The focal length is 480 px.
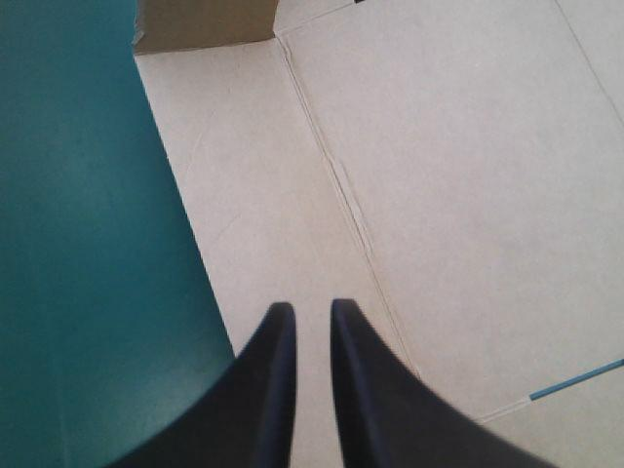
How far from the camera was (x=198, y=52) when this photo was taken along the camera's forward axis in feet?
1.05

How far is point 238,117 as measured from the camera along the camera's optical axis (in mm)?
318

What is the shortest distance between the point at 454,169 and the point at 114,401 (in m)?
0.27

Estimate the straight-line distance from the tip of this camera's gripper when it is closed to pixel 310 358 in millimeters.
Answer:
189

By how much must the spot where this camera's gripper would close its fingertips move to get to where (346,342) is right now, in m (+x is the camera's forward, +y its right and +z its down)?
(-0.027, 0.006, -0.006)

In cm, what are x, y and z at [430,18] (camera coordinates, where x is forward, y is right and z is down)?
(33.1, 8.3, -13.1)

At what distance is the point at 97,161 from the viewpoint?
34.2cm

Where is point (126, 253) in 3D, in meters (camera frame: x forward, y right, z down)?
(0.329, -0.123, 0.030)

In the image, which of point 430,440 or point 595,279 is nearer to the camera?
point 430,440

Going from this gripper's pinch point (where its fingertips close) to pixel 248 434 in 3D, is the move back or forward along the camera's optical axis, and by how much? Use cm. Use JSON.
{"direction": "back", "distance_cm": 5.4}

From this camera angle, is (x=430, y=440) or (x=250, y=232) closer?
(x=430, y=440)

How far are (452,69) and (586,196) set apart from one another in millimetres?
116

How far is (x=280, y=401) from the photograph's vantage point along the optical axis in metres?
0.08

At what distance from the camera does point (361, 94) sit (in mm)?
328

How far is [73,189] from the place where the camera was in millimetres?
341

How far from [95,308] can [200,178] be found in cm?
11.6

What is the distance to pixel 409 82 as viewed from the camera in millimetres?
325

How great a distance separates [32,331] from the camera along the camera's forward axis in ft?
1.07

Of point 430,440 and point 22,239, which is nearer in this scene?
point 430,440

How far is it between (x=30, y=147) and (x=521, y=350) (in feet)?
1.17

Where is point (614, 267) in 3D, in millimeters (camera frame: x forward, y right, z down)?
(294, 185, 35)

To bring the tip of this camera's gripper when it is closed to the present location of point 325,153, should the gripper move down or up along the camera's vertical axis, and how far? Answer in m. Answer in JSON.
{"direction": "up", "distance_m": 0.069}

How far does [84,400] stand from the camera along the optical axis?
315 mm

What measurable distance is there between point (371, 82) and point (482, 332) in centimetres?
17.7

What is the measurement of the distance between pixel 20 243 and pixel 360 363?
327 millimetres
